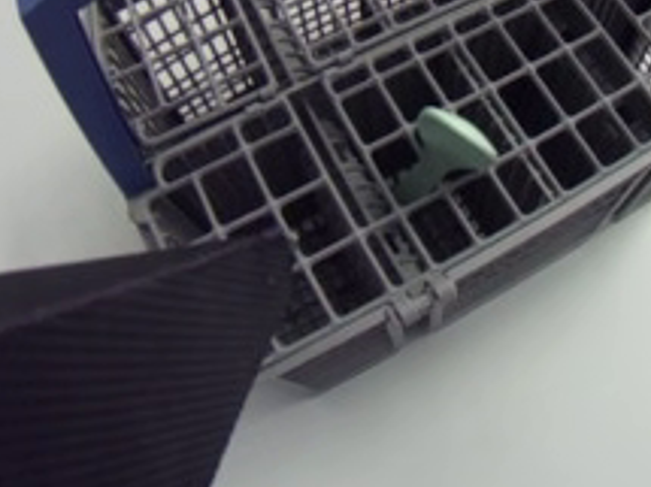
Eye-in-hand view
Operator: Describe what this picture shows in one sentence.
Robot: A grey plastic cutlery basket with a blue part at one end sits on a pale surface, holding a light green utensil, with a dark ridged gripper finger reaching over it from the left.
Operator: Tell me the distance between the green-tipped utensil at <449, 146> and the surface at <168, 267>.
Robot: about 11.7 cm
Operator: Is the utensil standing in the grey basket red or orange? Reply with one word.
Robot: Green
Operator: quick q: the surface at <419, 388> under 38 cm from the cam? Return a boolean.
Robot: true
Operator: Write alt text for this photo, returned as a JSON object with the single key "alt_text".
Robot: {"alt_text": "A dark ridged gripper finger over a grey cutlery basket that holds a pale green utensil"}
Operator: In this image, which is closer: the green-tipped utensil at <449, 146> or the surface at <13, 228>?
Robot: the green-tipped utensil at <449, 146>
